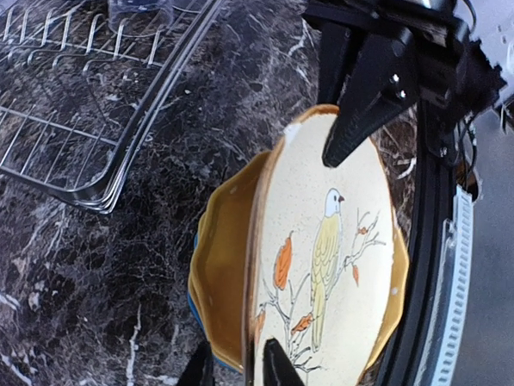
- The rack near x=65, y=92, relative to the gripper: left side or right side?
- left
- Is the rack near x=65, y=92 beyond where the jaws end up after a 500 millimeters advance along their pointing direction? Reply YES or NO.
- NO
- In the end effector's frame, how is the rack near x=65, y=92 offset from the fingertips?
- left by 196 millimeters, then up by 77 millimeters, then forward by 250 millimeters
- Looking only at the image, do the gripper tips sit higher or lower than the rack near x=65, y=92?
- lower
